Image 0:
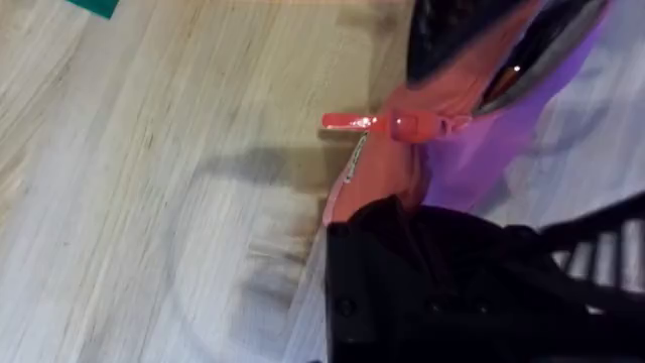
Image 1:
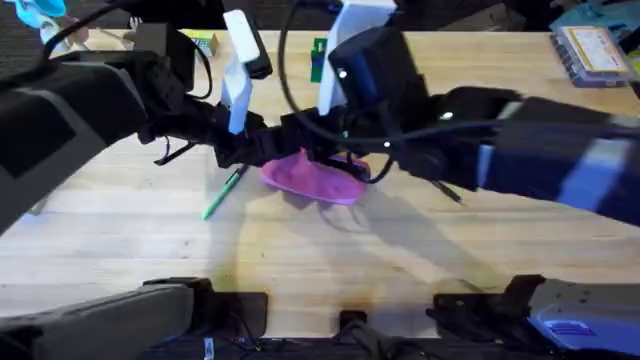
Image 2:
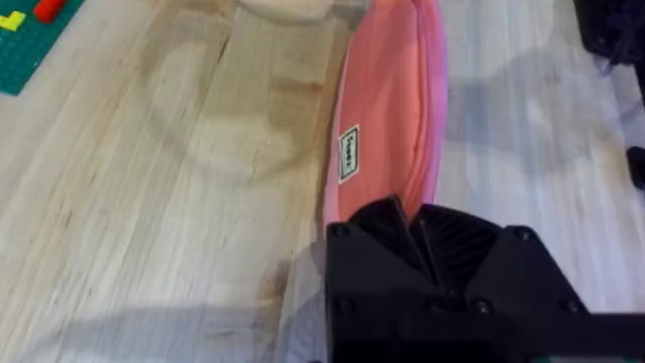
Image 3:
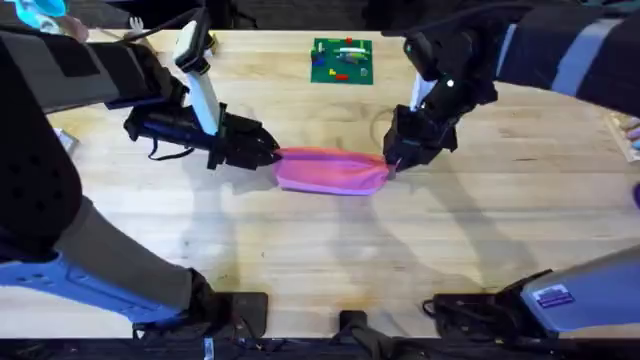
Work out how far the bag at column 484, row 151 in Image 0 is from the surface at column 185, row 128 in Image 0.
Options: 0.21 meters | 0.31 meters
0.21 meters

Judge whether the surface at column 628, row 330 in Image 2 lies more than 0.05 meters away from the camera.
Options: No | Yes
Yes

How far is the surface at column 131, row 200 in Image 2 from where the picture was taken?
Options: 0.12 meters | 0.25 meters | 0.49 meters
0.25 meters

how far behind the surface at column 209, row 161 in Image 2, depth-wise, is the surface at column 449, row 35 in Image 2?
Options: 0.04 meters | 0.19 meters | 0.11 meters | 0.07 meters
0.11 meters

